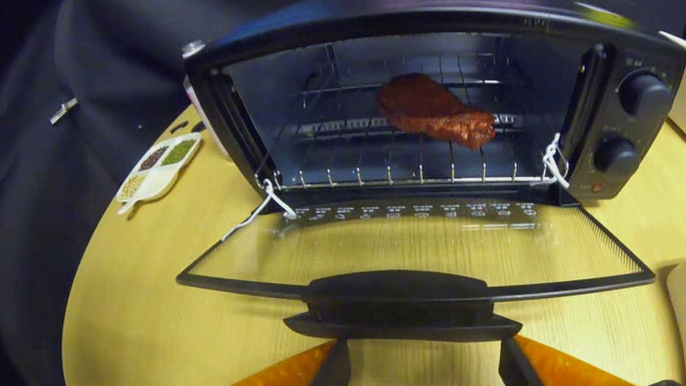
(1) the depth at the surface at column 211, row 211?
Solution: I'd estimate 13.4 inches.
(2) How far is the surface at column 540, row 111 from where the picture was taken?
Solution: That's 8.8 inches.
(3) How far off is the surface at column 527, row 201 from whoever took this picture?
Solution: Maybe 9.1 inches.
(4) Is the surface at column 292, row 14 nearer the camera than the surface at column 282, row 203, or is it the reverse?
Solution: Looks like the surface at column 292, row 14.
